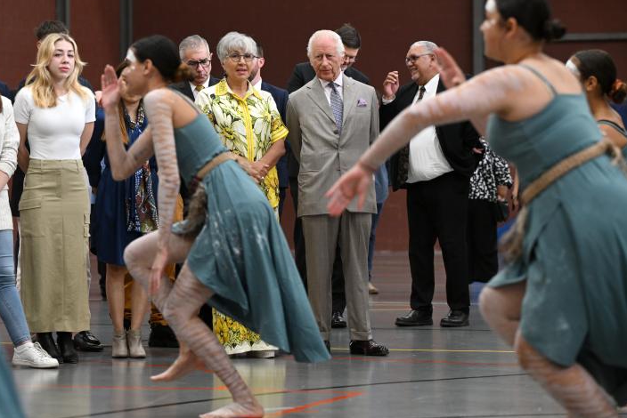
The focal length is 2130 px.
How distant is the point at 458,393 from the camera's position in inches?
354

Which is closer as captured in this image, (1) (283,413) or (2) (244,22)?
(1) (283,413)

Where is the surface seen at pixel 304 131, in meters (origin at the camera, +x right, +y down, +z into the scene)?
(-0.05, -0.41, 11.34)

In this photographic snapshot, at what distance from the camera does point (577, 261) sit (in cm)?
566

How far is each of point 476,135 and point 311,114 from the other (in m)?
2.02

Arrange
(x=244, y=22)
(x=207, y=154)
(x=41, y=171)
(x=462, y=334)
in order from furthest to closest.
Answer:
(x=244, y=22) → (x=462, y=334) → (x=41, y=171) → (x=207, y=154)

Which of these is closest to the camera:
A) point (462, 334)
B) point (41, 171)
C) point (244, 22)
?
point (41, 171)

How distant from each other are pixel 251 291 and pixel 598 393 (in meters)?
2.39

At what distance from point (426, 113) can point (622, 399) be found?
1026mm

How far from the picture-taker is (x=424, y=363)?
1061 centimetres

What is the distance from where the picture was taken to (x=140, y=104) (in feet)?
37.0

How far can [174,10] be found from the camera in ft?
81.6

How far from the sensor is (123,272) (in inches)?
446

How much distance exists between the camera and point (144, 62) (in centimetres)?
832

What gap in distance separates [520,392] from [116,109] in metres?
2.17

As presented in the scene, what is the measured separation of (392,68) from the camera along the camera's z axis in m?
24.3

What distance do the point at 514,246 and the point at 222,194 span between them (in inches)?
88.7

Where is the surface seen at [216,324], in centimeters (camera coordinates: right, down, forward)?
(-49, 59, 1091)

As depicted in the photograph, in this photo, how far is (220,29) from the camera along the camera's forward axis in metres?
24.6

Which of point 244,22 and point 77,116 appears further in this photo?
point 244,22

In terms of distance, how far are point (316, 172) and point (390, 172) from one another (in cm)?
272

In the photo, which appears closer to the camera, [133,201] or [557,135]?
[557,135]

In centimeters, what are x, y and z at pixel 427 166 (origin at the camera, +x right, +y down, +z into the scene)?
(70, -26, 1315)
